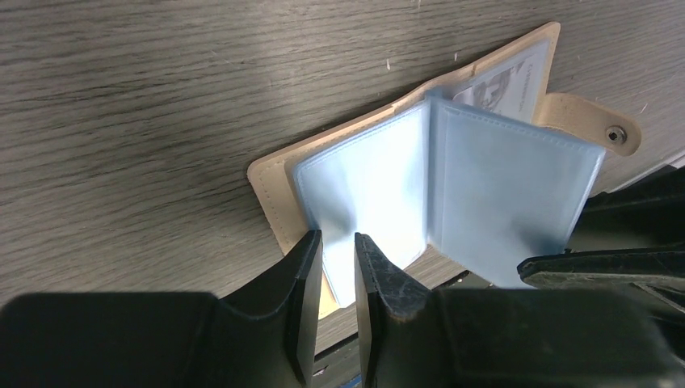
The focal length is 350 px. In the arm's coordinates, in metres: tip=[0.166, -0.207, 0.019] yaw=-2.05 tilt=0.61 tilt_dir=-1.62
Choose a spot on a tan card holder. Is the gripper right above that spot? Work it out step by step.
Tan card holder: at (567, 113)
Where the gripper would land: (332, 235)
Gap right in the picture ≈ 0.145 m
Gap up in the picture ≈ 0.027 m
Picture right, in the arm's axes = (cos(yaw), sin(yaw)) = (cos(-2.05), sin(-2.05)) = (-0.461, -0.887)
Picture up, in the arm's axes = (-sin(yaw), cos(yaw)) = (0.887, -0.461)
Move = gap right * picture right + gap up * picture up = 0.145 * (-0.461, -0.887) + 0.027 * (0.887, -0.461) = (-0.043, -0.141) m
Target = tip + move = (0.166, -0.207) + (-0.043, -0.141) = (0.123, -0.348) m
Length of the move = sqrt((-0.043)^2 + (-0.141)^2) = 0.147 m
Lined up (within 0.02 m)? 0.147 >= 0.02, so no
